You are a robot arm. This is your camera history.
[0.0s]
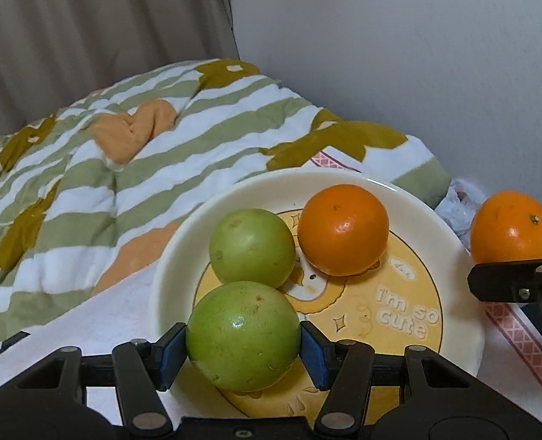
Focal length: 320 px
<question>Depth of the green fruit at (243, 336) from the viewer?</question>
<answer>About 11.7cm.</answer>
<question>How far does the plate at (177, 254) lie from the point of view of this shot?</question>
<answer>About 19.4cm.</answer>
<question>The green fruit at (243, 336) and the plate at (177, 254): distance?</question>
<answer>About 9.4cm.</answer>
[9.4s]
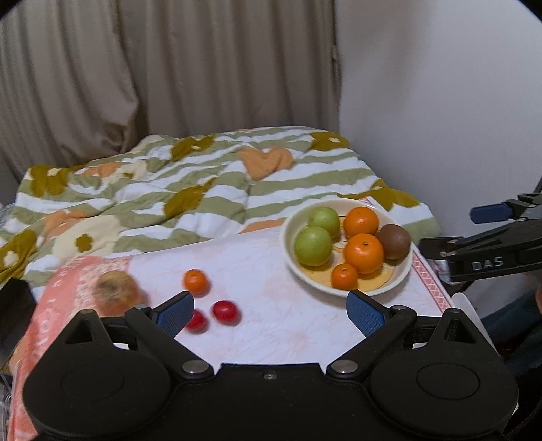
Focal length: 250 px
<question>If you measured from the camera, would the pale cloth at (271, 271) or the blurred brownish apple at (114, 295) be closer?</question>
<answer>The blurred brownish apple.</answer>
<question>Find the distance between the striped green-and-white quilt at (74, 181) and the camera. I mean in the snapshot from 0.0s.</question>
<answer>About 52.8cm.</answer>
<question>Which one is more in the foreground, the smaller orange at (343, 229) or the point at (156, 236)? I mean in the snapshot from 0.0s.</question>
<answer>The smaller orange at (343, 229).</answer>
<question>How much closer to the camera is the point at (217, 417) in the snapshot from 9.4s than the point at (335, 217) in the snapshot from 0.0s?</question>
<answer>14.1cm.</answer>
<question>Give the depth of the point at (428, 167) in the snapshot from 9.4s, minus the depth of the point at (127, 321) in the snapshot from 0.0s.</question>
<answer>57.8cm.</answer>
